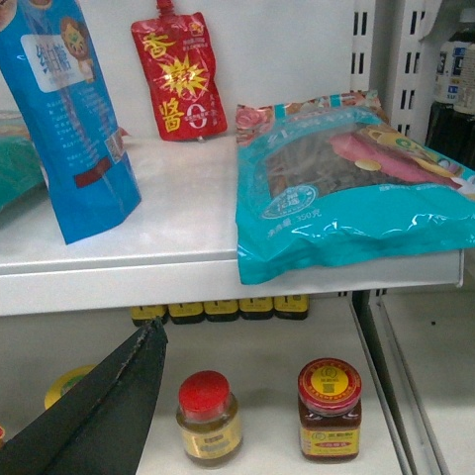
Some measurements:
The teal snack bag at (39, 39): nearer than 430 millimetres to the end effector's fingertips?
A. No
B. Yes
B. Yes
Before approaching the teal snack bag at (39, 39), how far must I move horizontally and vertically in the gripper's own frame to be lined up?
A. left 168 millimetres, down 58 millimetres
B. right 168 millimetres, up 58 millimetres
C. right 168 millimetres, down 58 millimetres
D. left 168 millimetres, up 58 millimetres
D. left 168 millimetres, up 58 millimetres
